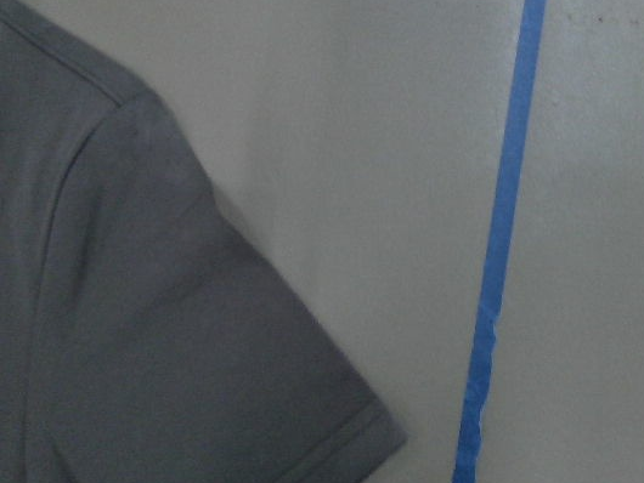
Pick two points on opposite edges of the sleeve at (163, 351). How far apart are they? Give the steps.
Real size: about 12.7 cm
Edges: (51, 434), (274, 271)
Size in the image = sqrt((274 - 51)^2 + (434 - 271)^2) = 276 px
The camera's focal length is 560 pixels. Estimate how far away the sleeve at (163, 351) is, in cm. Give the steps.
Distance from the camera = focal length * real size / size in the image = 560 * 12.7 / 276 = 25.8 cm
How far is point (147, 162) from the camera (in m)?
0.276
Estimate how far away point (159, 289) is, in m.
0.267
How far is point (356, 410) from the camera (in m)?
0.250
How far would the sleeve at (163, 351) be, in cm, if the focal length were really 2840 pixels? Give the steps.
Distance from the camera = focal length * real size / size in the image = 2840 * 12.7 / 276 = 130.7 cm
